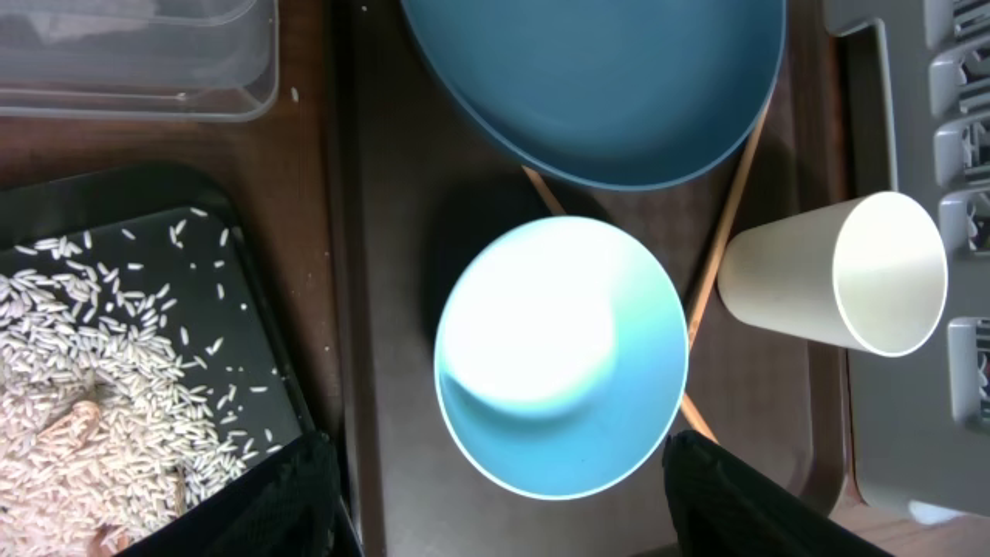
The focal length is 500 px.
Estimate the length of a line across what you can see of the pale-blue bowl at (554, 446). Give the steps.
Real span ≈ 11.7 cm
Edge pixels: (561, 217), (561, 498)
Span in pixels = 498 - 217 = 281 px
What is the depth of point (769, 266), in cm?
25.4
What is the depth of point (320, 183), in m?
0.225
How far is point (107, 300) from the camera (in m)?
0.196
